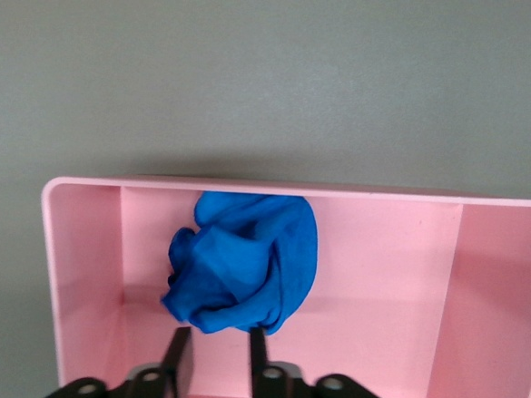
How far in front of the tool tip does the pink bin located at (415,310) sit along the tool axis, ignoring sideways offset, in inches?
6.4 inches
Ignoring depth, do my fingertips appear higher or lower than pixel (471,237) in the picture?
lower
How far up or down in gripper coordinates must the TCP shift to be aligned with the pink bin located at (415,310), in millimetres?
46 millimetres down
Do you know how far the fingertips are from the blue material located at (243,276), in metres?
0.123 metres
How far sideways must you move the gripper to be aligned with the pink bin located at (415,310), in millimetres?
176 millimetres to the right
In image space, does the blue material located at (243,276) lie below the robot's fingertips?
no
